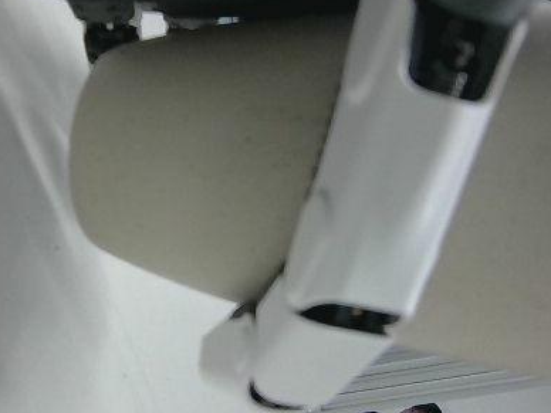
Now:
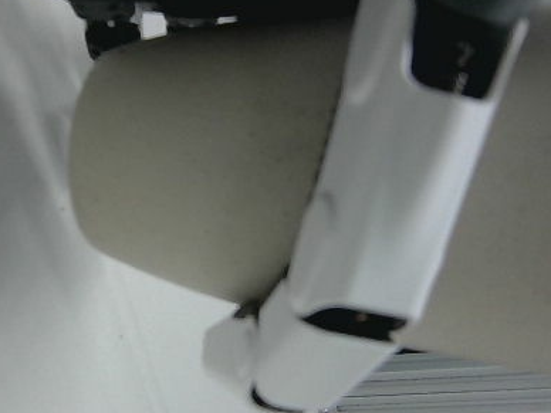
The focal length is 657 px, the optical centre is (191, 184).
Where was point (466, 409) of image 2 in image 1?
[444, 395]
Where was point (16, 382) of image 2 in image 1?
out of view
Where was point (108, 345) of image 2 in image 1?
[114, 386]
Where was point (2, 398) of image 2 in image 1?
out of view
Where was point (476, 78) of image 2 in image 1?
on the gripper
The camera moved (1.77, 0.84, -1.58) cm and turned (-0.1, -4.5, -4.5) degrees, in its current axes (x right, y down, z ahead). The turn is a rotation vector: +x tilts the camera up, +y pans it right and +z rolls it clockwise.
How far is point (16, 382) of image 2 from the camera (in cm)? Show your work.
Same point in image 1: out of view, so can't triangulate
Depth by eye ~ 19.4 cm
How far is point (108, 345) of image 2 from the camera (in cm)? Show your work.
Same point in image 1: (114, 386)
Lens distortion: small
With the camera's turn undone = (114, 386) rotated by (0.1, 4.5, 4.5) degrees = (151, 379)
Shift in x = 151 - 108 = 43 px
Pixels from centre = 151 - 191 = -40 px
Depth = (focal length * move right - pixels from centre * move ahead) / shift = (657 * 1.77 - (-40) * (-1.58)) / 43 = (1162.89 - 63.2) / 43 = 1099.69 / 43 = 25.6 cm
